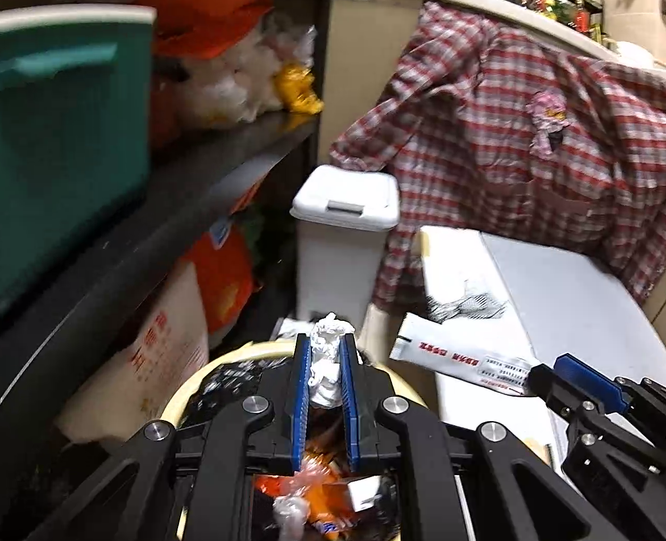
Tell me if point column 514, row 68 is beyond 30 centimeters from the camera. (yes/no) yes
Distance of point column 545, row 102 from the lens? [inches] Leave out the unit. 20.5
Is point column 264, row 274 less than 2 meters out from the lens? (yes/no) yes
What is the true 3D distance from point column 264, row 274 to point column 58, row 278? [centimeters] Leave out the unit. 61.4
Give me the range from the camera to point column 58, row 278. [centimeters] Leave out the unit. 14.7
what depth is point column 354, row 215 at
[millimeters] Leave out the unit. 539
